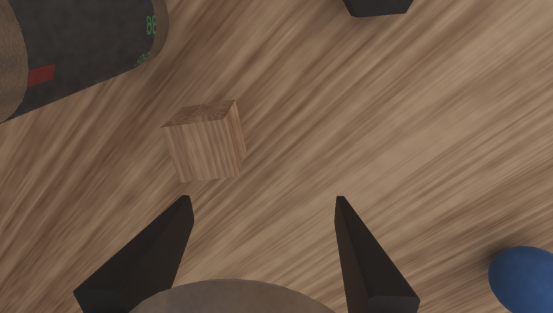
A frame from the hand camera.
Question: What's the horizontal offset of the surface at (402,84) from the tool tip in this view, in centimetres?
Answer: Right: 6.8 centimetres.

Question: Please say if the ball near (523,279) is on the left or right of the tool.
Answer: Right.

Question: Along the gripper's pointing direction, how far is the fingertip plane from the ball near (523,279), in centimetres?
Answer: 0.7 centimetres.

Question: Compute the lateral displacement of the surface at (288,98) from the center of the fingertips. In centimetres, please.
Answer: Right: 1.1 centimetres.

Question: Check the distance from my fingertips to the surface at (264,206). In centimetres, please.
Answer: 4.7 centimetres.

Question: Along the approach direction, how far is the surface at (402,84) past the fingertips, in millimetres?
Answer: 37 millimetres.

